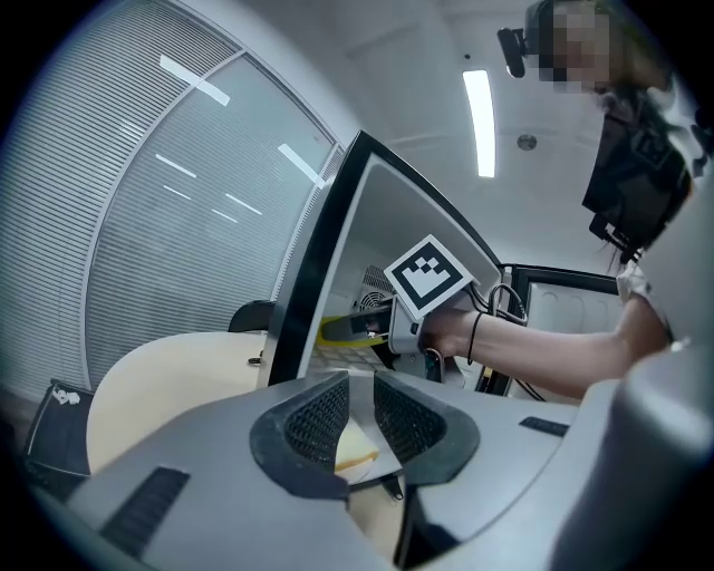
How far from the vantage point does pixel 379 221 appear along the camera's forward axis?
0.837 ft

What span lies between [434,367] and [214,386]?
483 mm

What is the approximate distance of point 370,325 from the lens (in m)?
0.19

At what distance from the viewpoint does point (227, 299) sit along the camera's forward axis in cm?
86.1

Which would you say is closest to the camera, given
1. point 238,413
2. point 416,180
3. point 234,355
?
point 238,413

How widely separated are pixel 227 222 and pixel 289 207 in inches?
17.57

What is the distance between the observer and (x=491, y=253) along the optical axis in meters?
0.28

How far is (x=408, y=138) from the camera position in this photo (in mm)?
1735

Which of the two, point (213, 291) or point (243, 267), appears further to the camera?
point (243, 267)

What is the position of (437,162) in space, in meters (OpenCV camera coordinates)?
(1.173, -1.844, 2.036)

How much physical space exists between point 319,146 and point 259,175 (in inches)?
25.08

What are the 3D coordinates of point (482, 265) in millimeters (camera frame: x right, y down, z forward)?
(252, -41, 297)

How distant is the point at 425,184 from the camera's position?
0.18 meters

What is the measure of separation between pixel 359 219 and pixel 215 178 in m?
1.02

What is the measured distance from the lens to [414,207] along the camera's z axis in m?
0.21

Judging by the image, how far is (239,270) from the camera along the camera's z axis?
899 mm

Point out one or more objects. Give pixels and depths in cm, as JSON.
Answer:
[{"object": "corn", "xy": [349, 342], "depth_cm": 20.1}]

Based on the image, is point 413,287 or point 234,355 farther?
point 234,355
